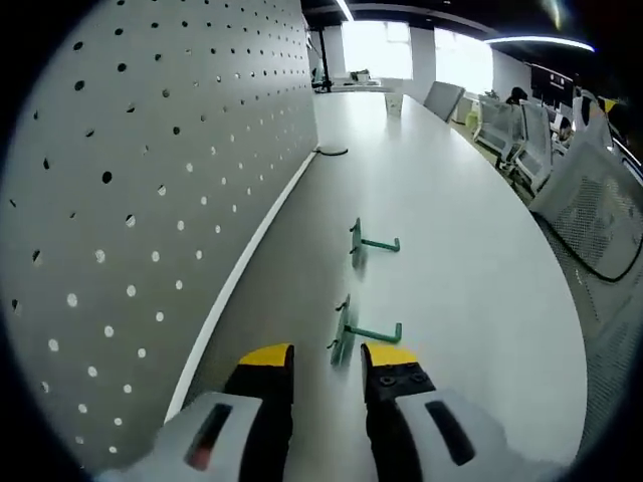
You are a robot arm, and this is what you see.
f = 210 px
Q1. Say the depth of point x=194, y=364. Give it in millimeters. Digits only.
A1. 112

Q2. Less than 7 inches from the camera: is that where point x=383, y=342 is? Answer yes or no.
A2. Yes.

